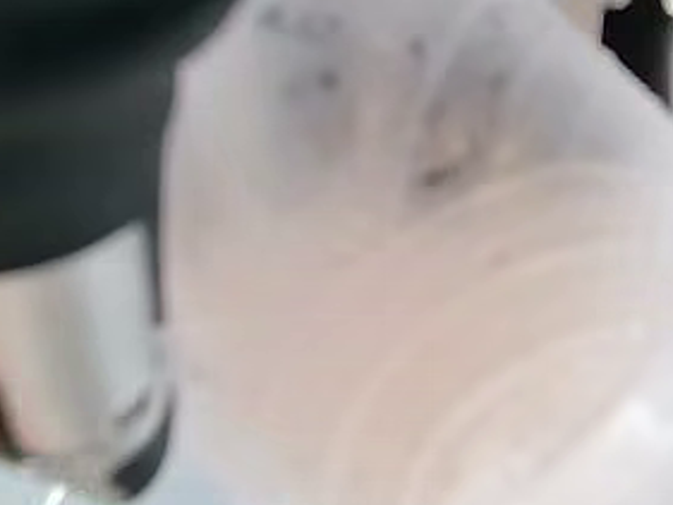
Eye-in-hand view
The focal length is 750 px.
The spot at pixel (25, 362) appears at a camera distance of 0.08 m.
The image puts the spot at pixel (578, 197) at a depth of 0.10 m.
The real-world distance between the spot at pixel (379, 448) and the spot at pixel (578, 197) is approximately 0.04 m.
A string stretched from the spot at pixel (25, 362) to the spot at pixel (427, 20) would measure 0.06 m.
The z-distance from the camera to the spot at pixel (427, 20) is 0.10 m.
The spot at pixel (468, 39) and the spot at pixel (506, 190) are 0.02 m apart.
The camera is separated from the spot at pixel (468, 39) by 0.10 m.
